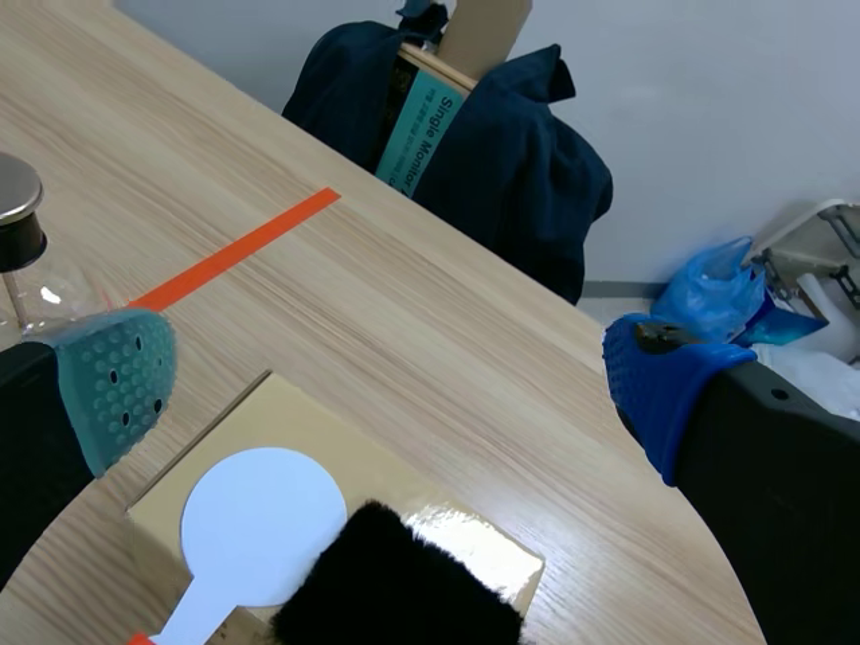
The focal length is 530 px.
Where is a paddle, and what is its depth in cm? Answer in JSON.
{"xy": [262, 522], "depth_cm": 23.5}
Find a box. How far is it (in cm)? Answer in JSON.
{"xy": [268, 411], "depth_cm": 27.0}
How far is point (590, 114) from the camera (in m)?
1.268
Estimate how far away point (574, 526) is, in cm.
40.5
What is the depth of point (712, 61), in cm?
122.2
